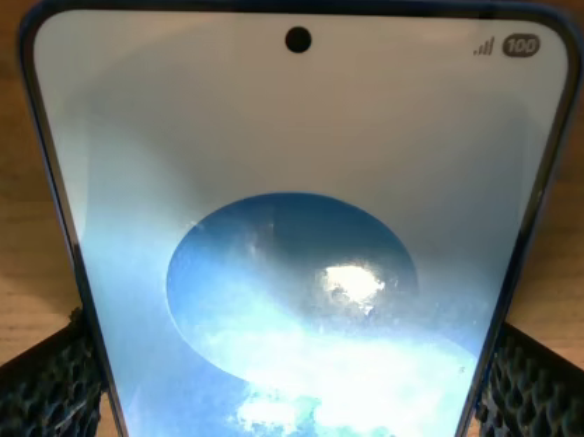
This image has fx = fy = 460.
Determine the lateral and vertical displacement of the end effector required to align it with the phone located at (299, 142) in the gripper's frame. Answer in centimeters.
0.2 centimeters to the right; 4.8 centimeters up
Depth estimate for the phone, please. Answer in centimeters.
6.7 centimeters
